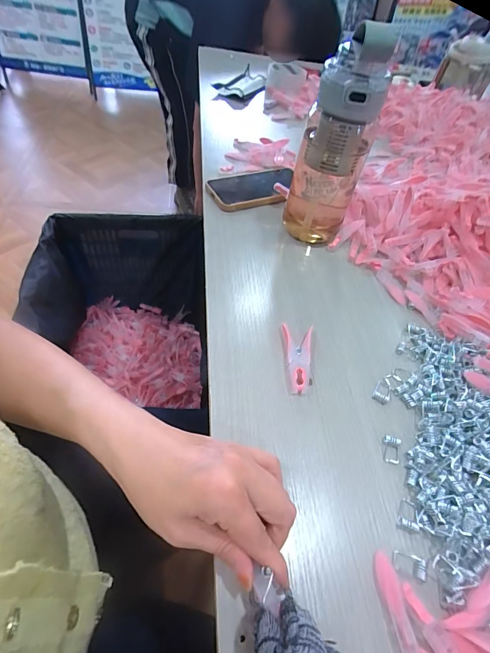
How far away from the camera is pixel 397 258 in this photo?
17.75 inches

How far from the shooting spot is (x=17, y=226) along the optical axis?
4.941 feet

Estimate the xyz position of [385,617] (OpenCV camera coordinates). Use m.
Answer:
(0.094, 0.196, 0.235)

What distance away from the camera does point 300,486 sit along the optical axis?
11.18 inches

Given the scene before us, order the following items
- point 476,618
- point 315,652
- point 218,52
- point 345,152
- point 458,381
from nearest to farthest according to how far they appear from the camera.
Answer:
point 315,652 < point 476,618 < point 458,381 < point 345,152 < point 218,52

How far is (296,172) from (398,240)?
0.560 feet

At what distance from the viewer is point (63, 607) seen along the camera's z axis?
0.256 meters

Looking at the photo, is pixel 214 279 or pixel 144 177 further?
pixel 144 177

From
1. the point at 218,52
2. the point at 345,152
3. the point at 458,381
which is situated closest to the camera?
the point at 458,381

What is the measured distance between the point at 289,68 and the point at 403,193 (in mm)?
499

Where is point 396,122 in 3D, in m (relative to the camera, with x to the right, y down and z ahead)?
(0.302, -0.406, 0.694)

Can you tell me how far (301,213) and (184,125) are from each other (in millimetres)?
1178

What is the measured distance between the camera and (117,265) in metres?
1.164

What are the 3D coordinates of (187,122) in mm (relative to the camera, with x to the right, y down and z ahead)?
(-229, -808, 1378)

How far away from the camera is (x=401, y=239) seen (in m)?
0.466

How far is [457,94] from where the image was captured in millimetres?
732

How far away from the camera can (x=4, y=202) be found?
162.3 cm

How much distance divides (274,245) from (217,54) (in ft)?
2.878

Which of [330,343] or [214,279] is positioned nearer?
[330,343]

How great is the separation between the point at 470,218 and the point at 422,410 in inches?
10.84

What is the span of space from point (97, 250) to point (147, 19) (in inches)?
35.41

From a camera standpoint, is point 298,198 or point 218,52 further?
point 218,52

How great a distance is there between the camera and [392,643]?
0.226 meters
